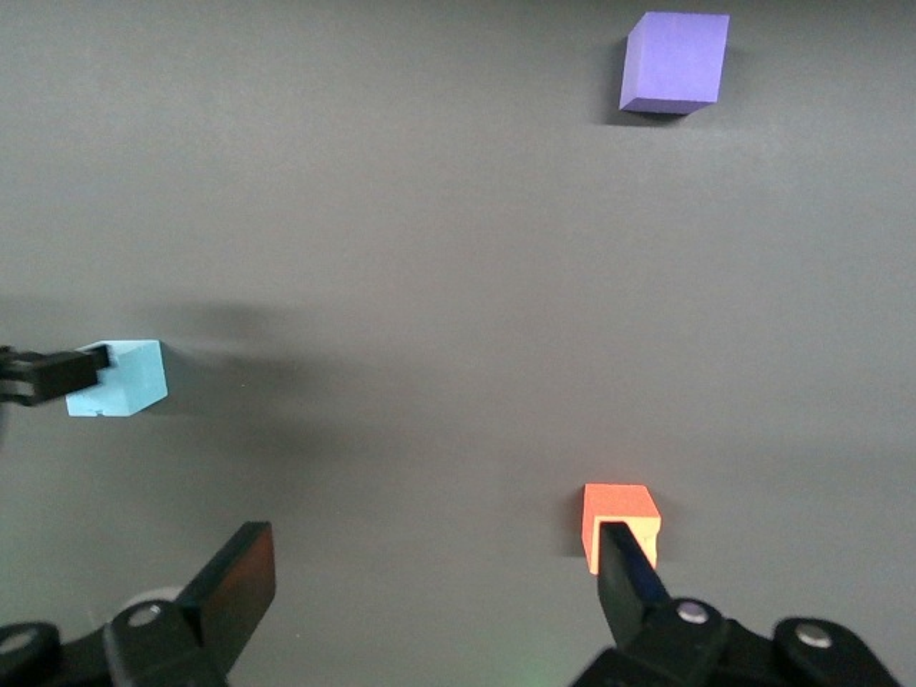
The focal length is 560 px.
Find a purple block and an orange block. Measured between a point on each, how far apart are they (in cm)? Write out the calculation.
Purple block: at (676, 49), depth: about 41.4 cm
Orange block: at (627, 504), depth: about 53.4 cm
Difference in the image plane: about 37.7 cm
Depth difference = 53.4 - 41.4 = 12.0 cm
Straight-line distance = sqrt(difference in the image plane^2 + depth difference^2) = sqrt(37.7^2 + 12.0^2) = 39.6 cm
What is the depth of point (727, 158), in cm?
48.3
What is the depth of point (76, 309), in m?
0.55
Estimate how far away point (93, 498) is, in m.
0.60
